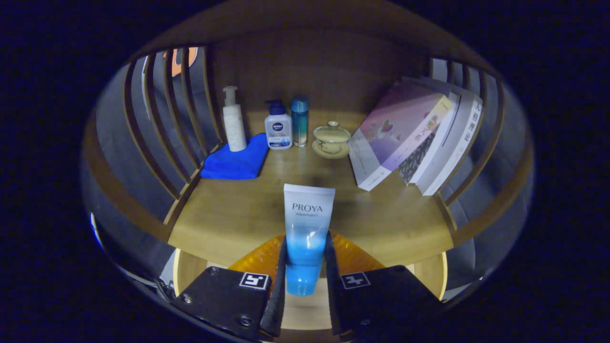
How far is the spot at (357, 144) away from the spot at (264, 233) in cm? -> Best guess: 27.3 centimetres.
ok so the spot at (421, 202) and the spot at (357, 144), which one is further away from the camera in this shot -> The spot at (357, 144) lies farther out.
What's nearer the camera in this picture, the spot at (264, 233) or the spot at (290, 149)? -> The spot at (264, 233) is nearer the lens.
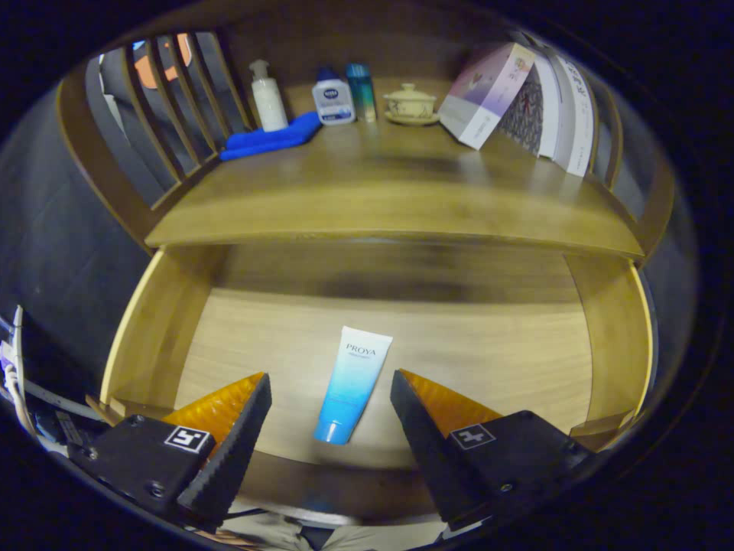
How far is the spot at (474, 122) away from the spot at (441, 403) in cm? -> Best guess: 30.7 centimetres.
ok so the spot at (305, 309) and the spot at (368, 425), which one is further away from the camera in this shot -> The spot at (305, 309) lies farther out.
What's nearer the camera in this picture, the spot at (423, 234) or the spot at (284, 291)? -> The spot at (423, 234) is nearer the lens.
